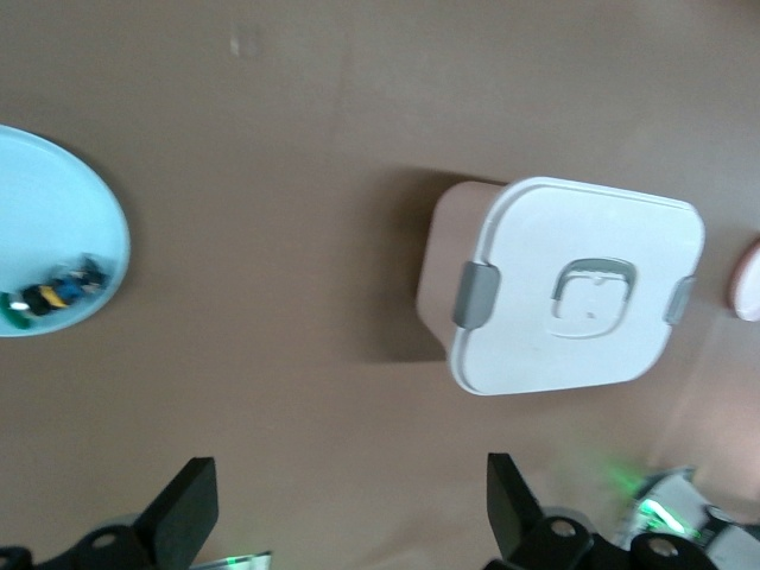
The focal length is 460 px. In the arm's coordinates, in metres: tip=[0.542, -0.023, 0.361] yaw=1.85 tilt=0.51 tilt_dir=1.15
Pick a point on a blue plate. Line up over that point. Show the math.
Blue plate: pixel (62, 214)
Where the gripper would land: (234, 224)
Offset right in the picture ≈ -0.145 m
Offset up in the picture ≈ 0.028 m
Picture right, in the arm's axes = (cos(yaw), sin(yaw)) = (cos(1.85), sin(1.85)) = (-0.276, 0.961)
Picture up, in the arm's axes = (-sin(yaw), cos(yaw)) = (-0.961, -0.276)
Move = offset right * picture right + offset up * picture up = -0.145 * (-0.276, 0.961) + 0.028 * (-0.961, -0.276) = (0.013, -0.147) m
Goal = tip + move = (0.542, -0.023) + (0.013, -0.147) = (0.555, -0.170) m
Length of the move = sqrt(0.013^2 + (-0.147)^2) = 0.148 m
Lined up before moving (within 0.02 m)? 0.148 >= 0.02, so no
